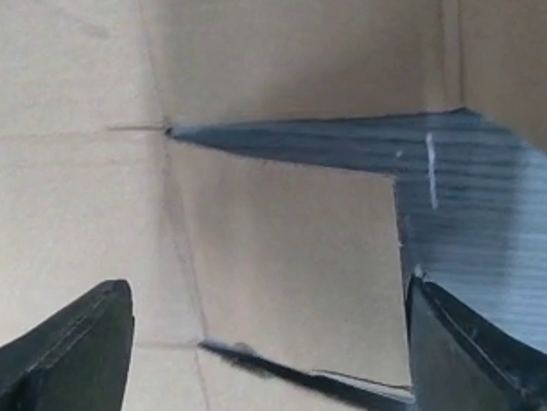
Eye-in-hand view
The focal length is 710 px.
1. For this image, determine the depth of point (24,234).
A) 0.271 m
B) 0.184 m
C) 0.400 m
B
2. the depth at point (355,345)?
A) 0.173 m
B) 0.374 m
A
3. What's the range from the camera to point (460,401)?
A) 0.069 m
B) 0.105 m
B
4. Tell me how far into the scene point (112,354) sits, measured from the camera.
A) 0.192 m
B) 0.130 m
B
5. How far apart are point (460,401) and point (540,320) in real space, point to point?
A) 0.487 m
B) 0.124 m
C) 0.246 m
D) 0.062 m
D
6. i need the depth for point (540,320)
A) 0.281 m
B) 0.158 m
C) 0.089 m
B
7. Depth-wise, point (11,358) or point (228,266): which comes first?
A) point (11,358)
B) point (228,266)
A
